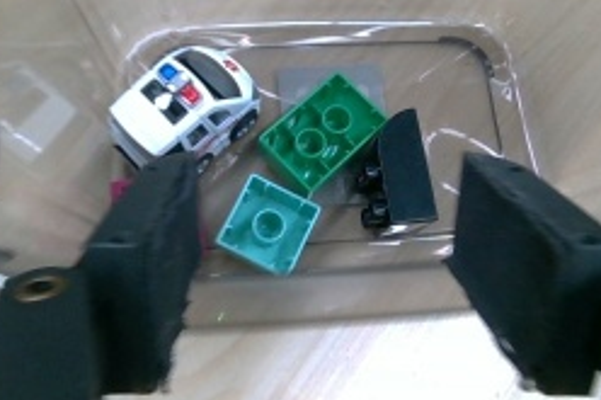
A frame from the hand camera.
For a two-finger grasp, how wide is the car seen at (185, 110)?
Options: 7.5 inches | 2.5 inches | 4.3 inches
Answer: 2.5 inches
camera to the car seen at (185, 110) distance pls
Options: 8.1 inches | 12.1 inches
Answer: 8.1 inches
